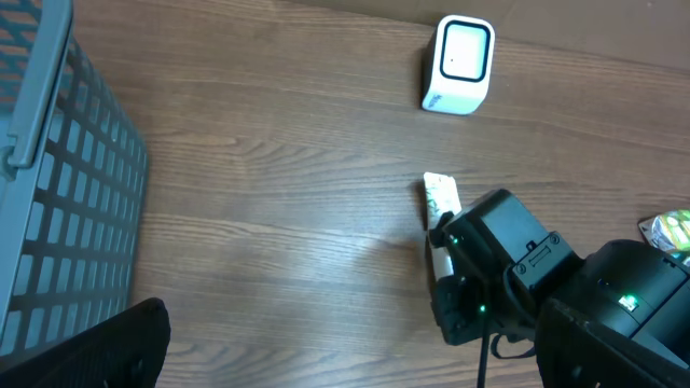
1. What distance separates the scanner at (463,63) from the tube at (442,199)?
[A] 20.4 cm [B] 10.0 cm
[A] 20.4 cm
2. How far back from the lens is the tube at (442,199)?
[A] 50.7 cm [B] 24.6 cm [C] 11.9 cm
[A] 50.7 cm
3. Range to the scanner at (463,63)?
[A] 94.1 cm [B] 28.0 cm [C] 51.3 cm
[C] 51.3 cm
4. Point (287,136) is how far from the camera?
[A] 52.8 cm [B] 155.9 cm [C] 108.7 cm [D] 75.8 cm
[A] 52.8 cm
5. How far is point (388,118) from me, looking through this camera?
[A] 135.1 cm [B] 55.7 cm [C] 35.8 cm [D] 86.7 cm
[B] 55.7 cm
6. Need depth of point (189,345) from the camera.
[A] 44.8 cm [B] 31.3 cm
[A] 44.8 cm
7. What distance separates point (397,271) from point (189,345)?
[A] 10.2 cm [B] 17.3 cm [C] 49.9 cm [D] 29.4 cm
[D] 29.4 cm
